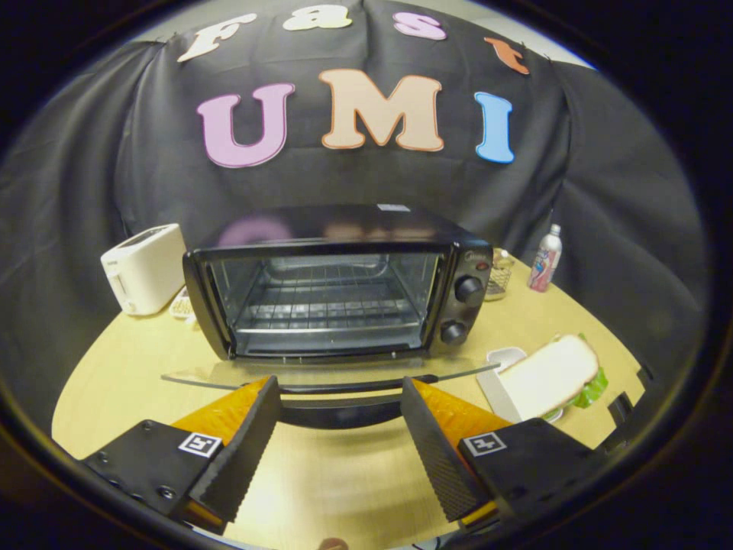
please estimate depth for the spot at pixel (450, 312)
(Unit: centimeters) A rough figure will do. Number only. 28
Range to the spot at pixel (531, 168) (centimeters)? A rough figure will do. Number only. 70
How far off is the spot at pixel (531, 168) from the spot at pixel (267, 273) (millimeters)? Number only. 960
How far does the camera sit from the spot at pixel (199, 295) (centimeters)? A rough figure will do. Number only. 22
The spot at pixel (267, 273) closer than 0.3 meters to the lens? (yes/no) no
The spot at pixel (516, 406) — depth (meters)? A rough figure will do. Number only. 0.20
